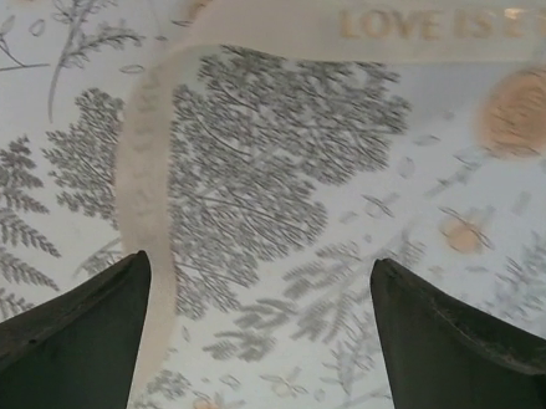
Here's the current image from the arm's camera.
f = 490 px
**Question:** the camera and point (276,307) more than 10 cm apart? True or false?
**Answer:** True.

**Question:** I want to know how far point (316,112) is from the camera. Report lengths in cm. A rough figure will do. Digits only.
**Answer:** 18

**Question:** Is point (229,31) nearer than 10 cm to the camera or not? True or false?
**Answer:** False.

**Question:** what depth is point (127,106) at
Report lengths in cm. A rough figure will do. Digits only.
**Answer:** 19

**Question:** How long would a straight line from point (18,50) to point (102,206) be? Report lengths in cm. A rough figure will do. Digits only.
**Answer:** 7

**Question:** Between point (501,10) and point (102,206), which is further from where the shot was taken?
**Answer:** point (102,206)

